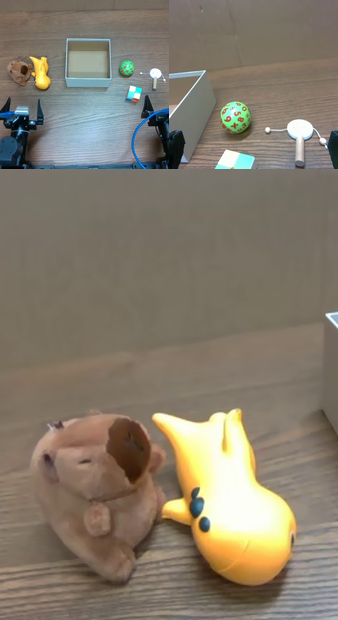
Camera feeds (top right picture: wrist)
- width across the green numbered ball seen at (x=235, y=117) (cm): 6
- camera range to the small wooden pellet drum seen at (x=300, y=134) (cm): 29
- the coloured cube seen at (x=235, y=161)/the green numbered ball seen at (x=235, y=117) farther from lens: green numbered ball
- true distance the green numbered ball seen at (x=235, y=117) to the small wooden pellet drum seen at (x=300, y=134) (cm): 13
